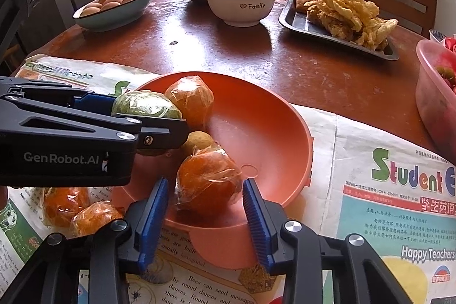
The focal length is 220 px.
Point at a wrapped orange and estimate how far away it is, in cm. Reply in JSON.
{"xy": [208, 180], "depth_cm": 11.3}
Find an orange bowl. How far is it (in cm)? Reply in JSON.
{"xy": [261, 130], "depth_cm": 17.2}
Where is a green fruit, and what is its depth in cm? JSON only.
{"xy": [145, 107], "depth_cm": 13.5}
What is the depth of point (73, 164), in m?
0.063
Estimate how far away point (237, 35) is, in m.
0.303
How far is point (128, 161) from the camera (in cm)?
7.7
